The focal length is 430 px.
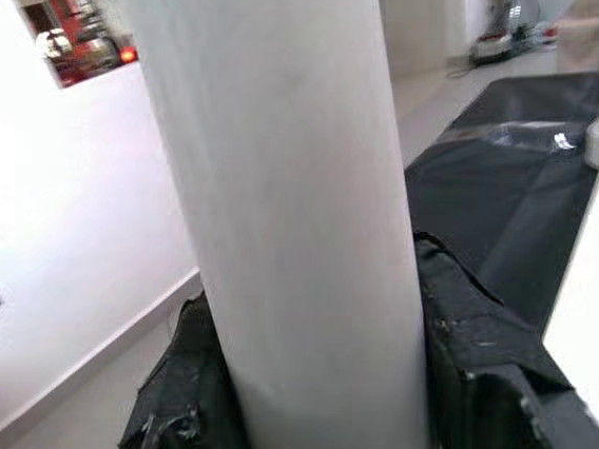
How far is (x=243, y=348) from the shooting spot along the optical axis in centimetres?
6.1

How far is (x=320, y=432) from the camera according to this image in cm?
6.1

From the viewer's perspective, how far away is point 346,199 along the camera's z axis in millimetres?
55

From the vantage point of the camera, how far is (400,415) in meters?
0.063

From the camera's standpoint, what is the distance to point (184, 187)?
0.058m

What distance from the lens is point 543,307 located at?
30.7cm

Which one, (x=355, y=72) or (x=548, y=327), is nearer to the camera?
(x=355, y=72)

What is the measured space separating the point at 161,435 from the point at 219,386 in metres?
0.010

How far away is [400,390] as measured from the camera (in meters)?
0.063

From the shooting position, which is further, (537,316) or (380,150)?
(537,316)

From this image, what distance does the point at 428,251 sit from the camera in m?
0.078

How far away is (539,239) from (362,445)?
0.364 m

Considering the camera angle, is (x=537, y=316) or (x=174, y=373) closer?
(x=174, y=373)

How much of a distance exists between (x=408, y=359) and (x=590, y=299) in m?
0.296

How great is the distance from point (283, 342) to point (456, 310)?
0.086 feet

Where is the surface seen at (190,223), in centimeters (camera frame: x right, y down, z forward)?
(-1.5, 0.0, 6.0)

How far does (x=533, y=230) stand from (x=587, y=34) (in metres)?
0.790

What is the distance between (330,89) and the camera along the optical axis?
5.3 centimetres

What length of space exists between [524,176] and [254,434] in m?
0.471

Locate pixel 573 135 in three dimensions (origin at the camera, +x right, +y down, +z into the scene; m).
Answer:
(0.316, -0.103, 0.512)

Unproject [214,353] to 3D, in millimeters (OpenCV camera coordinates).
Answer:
(-13, 19, 64)
